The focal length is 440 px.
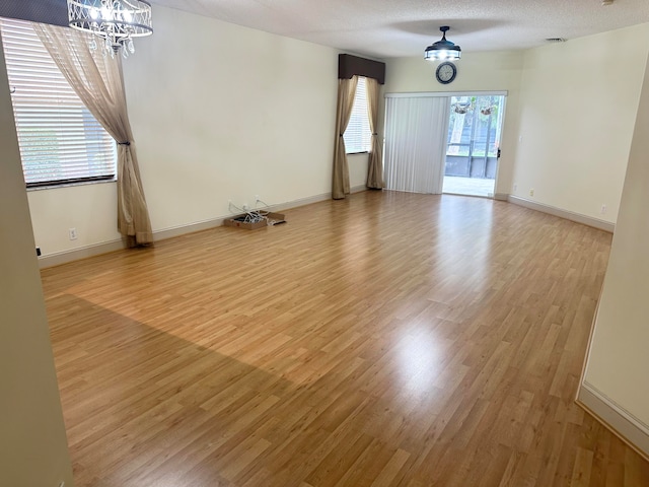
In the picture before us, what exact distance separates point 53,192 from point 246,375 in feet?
10.2

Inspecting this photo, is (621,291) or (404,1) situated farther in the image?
(404,1)

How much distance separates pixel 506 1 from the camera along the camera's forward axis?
4.55 metres

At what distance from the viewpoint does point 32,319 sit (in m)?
1.37

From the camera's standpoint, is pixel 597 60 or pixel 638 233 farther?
pixel 597 60

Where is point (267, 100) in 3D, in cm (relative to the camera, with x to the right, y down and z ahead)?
(-88, -219, 675)

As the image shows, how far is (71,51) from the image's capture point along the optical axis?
4.20 meters

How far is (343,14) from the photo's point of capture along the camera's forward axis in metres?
5.26

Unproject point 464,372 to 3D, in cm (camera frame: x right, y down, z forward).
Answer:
(87, 80, 272)

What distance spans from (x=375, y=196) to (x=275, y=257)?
4.51m

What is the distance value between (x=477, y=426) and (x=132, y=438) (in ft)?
5.61

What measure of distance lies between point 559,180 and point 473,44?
2.66m

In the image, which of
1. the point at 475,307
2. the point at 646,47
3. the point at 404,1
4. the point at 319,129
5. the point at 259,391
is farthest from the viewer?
the point at 319,129

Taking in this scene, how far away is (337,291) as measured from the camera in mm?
3988

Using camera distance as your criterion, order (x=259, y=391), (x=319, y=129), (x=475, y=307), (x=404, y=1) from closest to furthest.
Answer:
(x=259, y=391) < (x=475, y=307) < (x=404, y=1) < (x=319, y=129)

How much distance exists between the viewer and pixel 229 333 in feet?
10.4

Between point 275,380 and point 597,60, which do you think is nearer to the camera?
point 275,380

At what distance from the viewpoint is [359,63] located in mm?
8398

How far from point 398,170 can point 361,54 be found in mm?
2542

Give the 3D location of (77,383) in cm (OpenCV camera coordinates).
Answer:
(-143, 81, 254)

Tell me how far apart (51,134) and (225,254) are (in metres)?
2.08

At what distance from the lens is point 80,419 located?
2.24m

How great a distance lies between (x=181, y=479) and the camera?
1.88 metres
